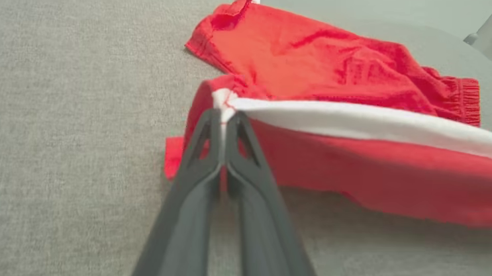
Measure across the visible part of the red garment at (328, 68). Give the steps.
True size ≈ 27.7 cm
Endpoints: (199, 24), (480, 121)
Size in pixels = √((480 - 199)² + (121 - 24)²) = 297 px
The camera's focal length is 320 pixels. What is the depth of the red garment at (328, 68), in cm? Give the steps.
Depth = focal length × true size / size in pixels = 320 × 27.7 / 297 = 29.8 cm
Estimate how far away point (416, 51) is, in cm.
46.4
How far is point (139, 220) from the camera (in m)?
0.18
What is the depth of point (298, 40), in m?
0.34
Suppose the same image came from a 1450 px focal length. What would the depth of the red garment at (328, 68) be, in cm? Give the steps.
Depth = focal length × true size / size in pixels = 1450 × 27.7 / 297 = 135.2 cm
